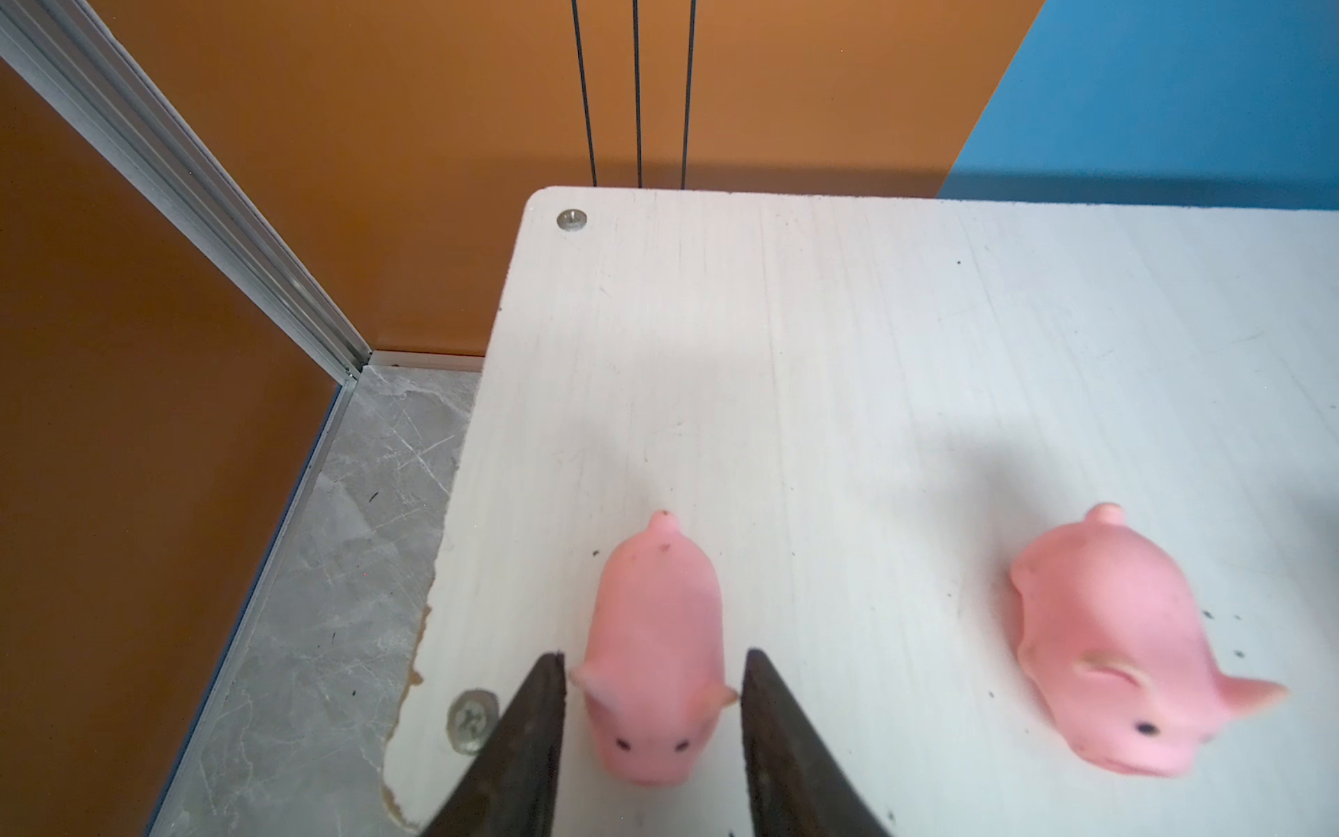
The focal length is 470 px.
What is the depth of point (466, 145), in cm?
36.8
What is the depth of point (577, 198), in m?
0.194
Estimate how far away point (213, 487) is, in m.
0.438
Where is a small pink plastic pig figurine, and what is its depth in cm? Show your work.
Location: (1141, 699)
Edge pixels: (1052, 713), (1190, 591)
Span in pixels = √((1190 - 1052)² + (713 - 591)²) = 184 px
Actual span ≈ 3.7 cm
Depth = focal length × actual span / span in pixels = 470 × 3.7 / 184 = 9.5 cm
